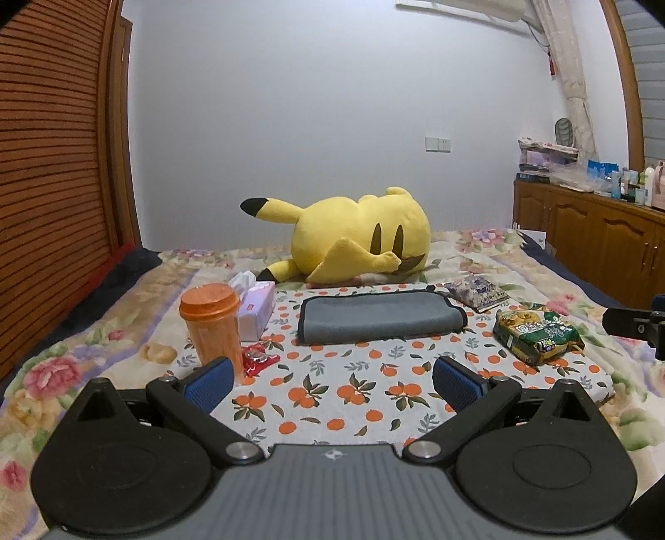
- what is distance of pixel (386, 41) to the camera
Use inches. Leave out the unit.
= 57.5
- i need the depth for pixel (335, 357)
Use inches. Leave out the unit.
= 18.8
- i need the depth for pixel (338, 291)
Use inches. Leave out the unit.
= 28.7
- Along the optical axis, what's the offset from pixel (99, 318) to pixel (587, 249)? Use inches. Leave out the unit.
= 25.2
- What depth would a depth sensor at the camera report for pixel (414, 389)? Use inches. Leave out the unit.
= 15.5
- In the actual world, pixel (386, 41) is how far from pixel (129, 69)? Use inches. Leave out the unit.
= 68.6
